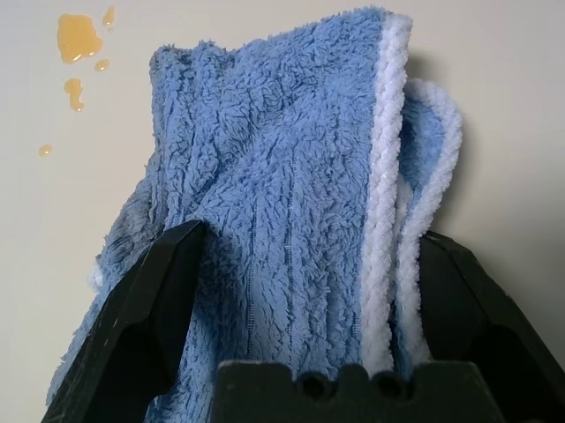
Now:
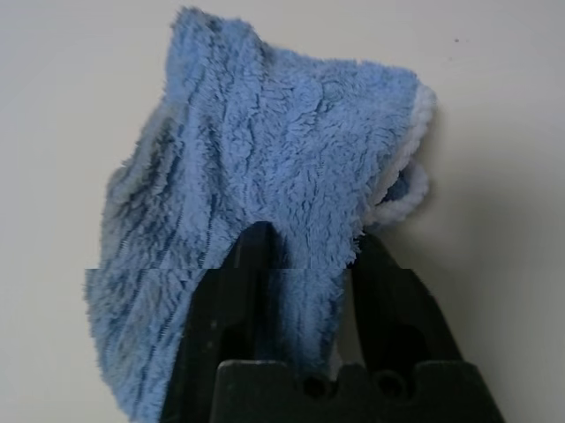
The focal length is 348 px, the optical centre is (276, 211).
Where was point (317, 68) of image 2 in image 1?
moved
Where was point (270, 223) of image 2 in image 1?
moved
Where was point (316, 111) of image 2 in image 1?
moved
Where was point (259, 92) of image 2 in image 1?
moved
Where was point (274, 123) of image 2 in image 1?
moved
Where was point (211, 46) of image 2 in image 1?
moved
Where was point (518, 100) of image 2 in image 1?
out of view
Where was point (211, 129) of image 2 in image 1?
moved
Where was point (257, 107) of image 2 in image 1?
moved
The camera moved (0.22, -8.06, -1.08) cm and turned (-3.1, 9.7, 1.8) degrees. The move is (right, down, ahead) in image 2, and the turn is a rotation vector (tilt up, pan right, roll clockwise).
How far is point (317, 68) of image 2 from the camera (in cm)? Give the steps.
Same point in image 1: it moved, so can't triangulate
Estimated depth ≈ 13.6 cm
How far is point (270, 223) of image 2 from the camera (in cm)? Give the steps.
Same point in image 1: it moved, so can't triangulate
Estimated depth ≈ 12.1 cm
